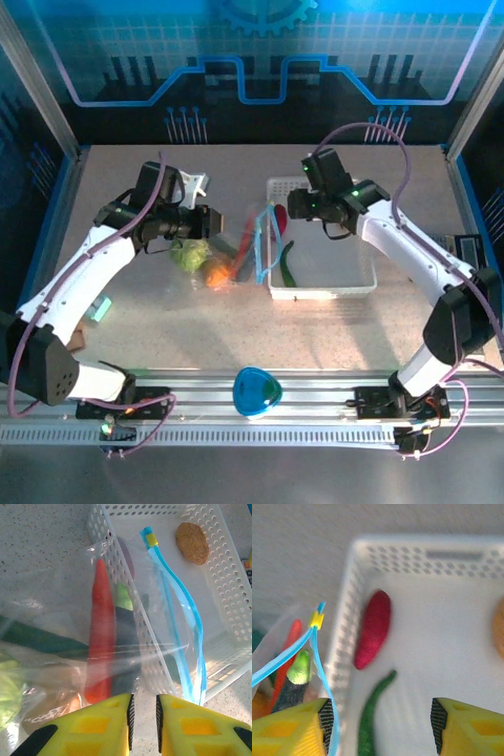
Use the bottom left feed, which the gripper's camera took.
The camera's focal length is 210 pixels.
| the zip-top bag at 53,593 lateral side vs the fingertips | Left. |
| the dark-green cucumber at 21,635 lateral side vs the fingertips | Left. |
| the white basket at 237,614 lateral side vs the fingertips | Right. |
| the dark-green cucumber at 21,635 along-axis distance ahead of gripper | 6.3 in. |
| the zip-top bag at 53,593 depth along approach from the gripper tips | 8.5 in. |
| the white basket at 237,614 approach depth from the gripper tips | 13.0 in. |
